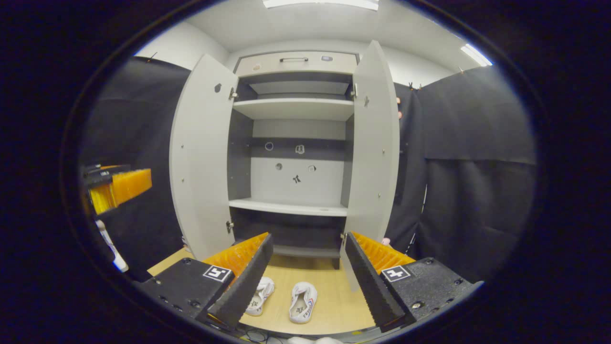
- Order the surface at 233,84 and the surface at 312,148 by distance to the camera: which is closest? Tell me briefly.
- The surface at 233,84 is the nearer one.
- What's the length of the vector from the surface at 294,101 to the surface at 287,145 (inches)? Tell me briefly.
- Straight line: 10 inches.
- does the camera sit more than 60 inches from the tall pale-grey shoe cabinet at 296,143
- no
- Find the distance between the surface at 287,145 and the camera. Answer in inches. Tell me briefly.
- It's roughly 28 inches from the lens.
